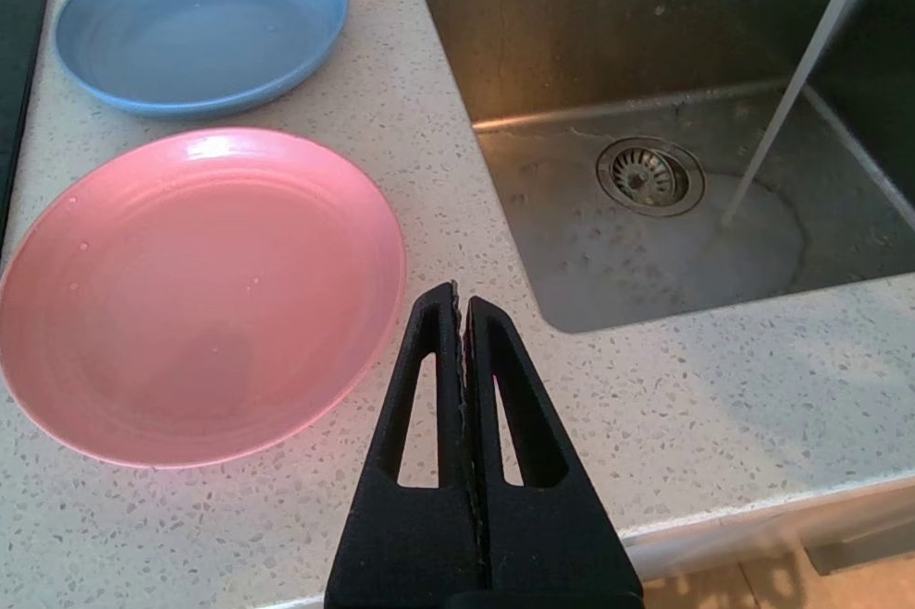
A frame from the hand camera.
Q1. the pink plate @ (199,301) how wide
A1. 19.7 cm.

